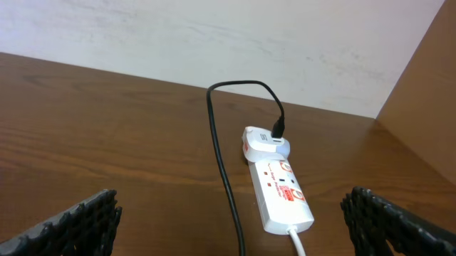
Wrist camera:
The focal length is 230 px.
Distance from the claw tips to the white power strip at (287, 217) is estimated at 21.5 cm.
